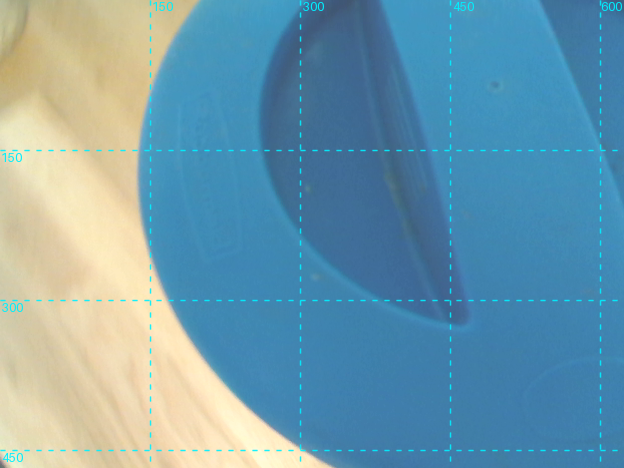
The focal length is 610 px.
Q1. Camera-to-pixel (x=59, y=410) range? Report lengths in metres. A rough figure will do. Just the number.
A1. 0.52

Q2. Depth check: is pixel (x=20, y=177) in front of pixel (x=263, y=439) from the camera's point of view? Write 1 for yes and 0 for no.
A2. 0

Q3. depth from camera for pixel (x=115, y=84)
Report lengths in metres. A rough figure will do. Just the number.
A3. 0.63

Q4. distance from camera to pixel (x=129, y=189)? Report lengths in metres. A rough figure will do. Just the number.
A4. 0.59

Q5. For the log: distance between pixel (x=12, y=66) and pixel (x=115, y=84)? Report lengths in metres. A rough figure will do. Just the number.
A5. 0.12

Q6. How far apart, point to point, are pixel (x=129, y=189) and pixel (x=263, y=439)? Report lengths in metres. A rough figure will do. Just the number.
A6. 0.26

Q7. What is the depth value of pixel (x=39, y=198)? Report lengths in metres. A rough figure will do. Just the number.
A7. 0.59

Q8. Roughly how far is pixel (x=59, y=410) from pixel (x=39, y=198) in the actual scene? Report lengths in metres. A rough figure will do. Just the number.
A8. 0.20

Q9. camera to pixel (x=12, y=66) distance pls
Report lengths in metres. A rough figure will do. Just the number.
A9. 0.65

